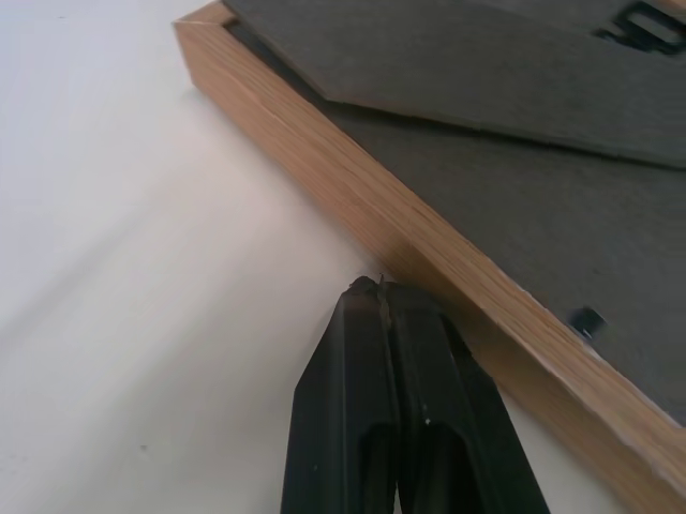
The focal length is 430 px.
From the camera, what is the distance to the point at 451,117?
9.4 cm

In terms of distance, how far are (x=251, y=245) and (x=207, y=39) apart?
52mm

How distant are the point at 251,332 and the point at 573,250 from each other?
0.240 feet

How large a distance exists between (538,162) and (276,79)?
0.064 m

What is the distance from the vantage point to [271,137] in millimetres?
100

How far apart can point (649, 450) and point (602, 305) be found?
27 mm

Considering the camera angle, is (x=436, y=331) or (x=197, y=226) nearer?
(x=436, y=331)

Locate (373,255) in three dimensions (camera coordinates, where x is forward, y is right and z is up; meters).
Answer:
(0.095, 0.007, 0.001)

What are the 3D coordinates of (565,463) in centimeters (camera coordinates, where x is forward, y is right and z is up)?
(8.8, 4.7, -4.3)

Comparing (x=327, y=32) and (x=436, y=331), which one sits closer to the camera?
(x=436, y=331)

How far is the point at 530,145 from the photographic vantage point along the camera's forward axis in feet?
0.329

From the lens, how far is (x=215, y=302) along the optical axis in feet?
0.327

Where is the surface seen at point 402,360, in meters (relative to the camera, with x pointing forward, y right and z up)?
(0.064, 0.009, -0.015)

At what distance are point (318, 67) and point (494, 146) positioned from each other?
4.4 cm

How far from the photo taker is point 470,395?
62mm

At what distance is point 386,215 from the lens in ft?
0.274

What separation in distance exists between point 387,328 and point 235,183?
0.066m

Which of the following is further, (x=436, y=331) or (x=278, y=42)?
(x=278, y=42)

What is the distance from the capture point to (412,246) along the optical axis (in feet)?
0.268

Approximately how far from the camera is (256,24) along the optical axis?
0.099 m

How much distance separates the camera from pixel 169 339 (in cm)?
9.5
